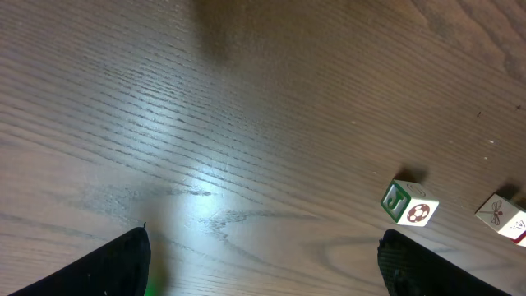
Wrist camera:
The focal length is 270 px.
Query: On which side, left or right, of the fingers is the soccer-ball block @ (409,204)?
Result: right
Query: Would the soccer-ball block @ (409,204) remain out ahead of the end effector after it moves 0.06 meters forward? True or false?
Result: true
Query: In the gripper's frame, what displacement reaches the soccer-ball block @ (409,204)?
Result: right 0.123 meters, down 0.069 meters, forward 0.111 meters
